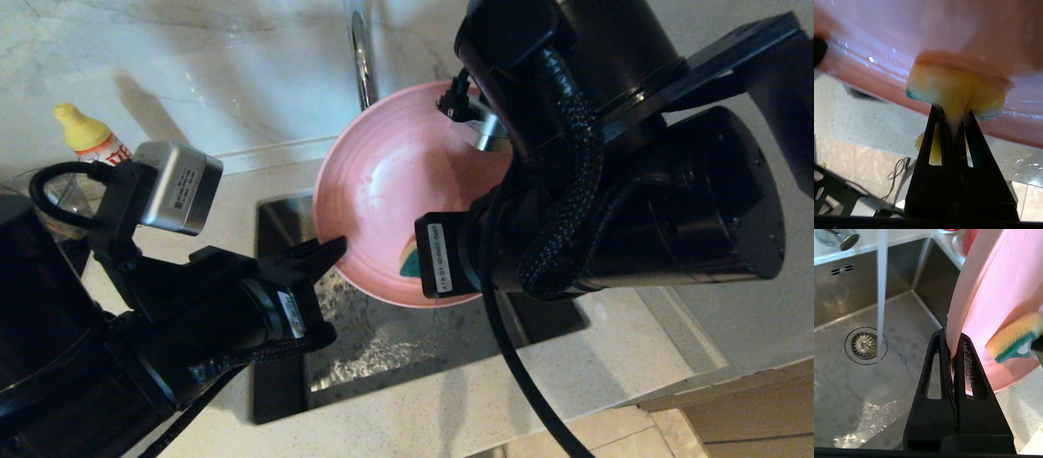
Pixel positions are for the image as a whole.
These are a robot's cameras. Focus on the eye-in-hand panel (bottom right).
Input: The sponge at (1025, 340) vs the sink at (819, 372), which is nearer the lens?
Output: sponge
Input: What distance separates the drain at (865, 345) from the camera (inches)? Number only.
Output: 21.8
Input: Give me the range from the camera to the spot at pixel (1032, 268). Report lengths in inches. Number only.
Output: 6.3
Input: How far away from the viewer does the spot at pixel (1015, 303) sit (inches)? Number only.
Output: 6.9
